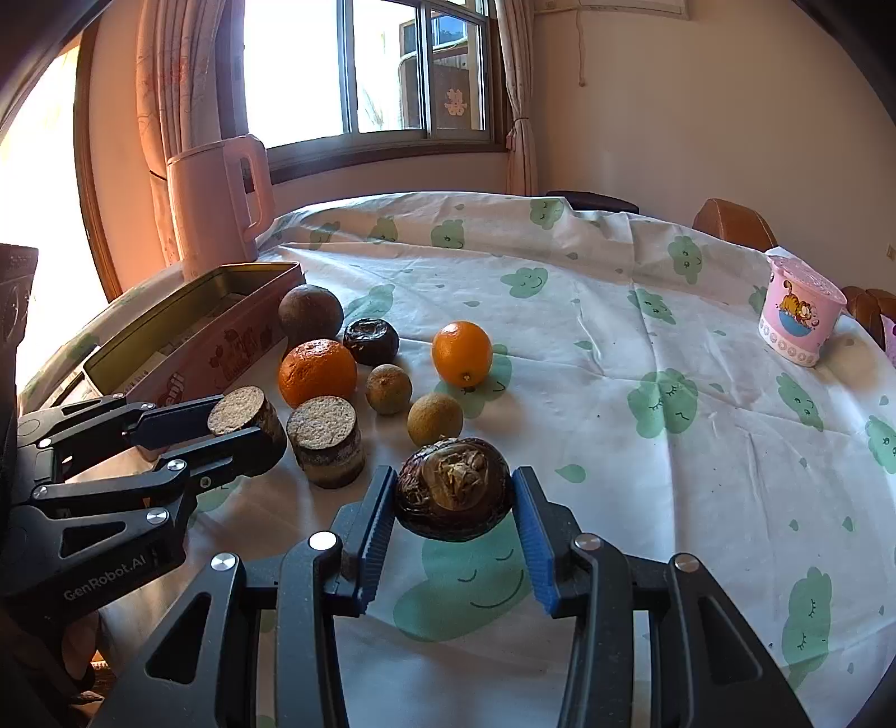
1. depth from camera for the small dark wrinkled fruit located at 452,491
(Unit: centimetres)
Roughly 10.2 cm
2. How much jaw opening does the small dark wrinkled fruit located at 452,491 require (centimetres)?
Roughly 3.8 cm
